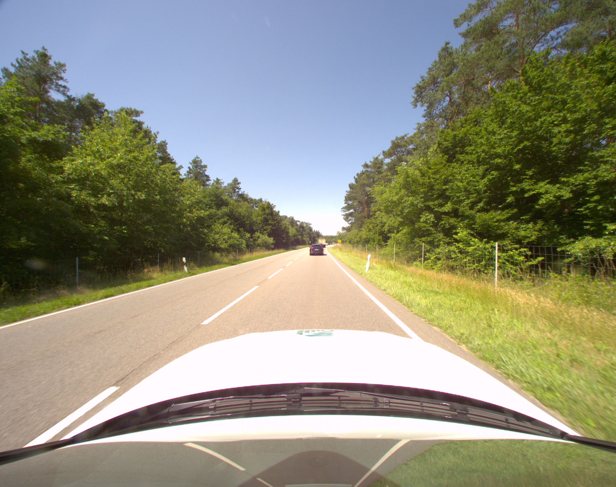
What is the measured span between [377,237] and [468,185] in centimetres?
2268

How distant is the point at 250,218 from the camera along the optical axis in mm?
53875

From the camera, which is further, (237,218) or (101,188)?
(237,218)

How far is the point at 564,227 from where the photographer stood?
1195cm

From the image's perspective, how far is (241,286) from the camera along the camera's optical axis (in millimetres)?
8377

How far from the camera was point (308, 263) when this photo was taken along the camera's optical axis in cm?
1776

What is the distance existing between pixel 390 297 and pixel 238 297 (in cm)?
430

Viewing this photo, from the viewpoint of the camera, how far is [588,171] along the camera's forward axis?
9.36 meters

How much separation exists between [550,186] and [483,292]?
8.06 metres

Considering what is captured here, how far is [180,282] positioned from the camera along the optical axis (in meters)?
9.63

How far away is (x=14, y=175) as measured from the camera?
9980mm

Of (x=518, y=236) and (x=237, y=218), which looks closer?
(x=518, y=236)

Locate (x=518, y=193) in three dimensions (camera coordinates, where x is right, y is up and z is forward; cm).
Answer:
(1030, 239, 1151)

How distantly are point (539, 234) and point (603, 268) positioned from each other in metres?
2.23

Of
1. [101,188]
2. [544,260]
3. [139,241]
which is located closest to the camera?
[544,260]

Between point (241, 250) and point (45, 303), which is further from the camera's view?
point (241, 250)

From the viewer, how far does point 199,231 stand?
869 inches

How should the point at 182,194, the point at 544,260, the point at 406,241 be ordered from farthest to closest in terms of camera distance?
the point at 406,241
the point at 182,194
the point at 544,260

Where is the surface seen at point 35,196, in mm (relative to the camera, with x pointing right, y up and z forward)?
(-12225, 1984, 10175)

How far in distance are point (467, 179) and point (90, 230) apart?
19.0 metres

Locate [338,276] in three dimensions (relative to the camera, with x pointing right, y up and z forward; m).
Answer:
(1.20, -1.56, 10.70)

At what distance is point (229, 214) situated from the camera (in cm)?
3734

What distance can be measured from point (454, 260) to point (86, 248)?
21737 mm
